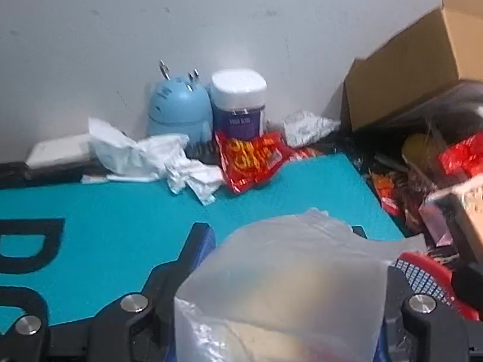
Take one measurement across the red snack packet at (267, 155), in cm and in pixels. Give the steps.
Actual size ≈ 8.5 cm
Opposite edges: (221, 165), (292, 150)
Apparent size = √((292 - 221)² + (165 - 150)²) = 73 px
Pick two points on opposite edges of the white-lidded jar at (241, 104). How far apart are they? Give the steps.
Actual size ≈ 6.7 cm
Opposite edges: (213, 104), (265, 104)
Apparent size = 265 - 213 = 52 px
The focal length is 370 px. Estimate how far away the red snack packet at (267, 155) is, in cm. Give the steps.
Distance = focal length · actual size / apparent size = 370 · 8.5 / 73 = 43.1 cm
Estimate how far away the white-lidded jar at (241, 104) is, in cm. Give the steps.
Distance = focal length · actual size / apparent size = 370 · 6.7 / 52 = 47.7 cm
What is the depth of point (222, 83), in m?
0.456
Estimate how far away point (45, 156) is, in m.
0.417
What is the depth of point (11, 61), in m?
0.386
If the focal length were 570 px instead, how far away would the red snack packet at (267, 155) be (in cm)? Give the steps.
Distance = focal length · actual size / apparent size = 570 · 8.5 / 73 = 66.4 cm
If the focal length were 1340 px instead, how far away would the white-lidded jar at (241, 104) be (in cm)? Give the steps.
Distance = focal length · actual size / apparent size = 1340 · 6.7 / 52 = 172.7 cm
